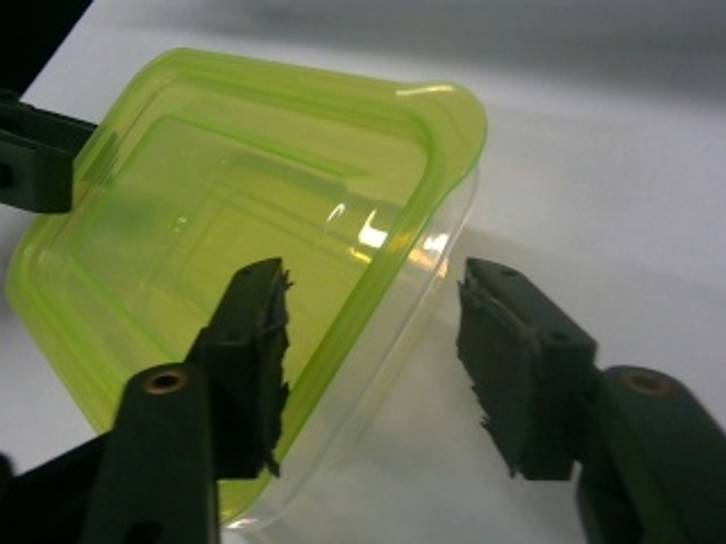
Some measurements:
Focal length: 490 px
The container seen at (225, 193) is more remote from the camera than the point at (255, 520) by 0.028 m.
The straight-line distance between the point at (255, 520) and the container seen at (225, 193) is 0.106 m.
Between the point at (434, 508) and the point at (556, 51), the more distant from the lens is the point at (556, 51).
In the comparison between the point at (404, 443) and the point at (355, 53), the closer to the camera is the point at (404, 443).
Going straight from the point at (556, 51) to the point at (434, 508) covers 0.142 m.
